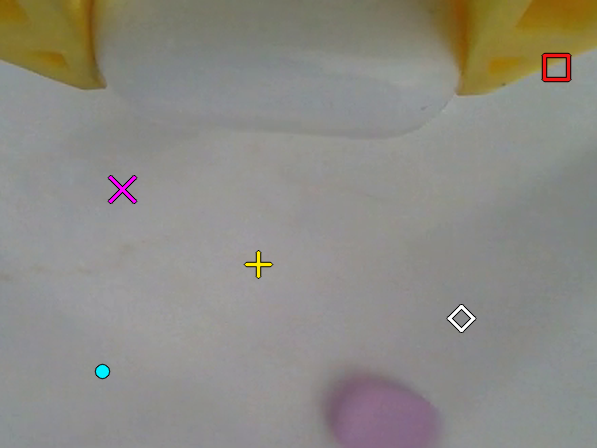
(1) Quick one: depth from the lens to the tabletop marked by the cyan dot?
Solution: 24 centimetres.
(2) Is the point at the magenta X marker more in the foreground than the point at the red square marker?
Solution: Yes.
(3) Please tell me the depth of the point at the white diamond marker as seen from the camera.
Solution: 31 centimetres.
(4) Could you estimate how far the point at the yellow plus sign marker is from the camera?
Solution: 27 centimetres.
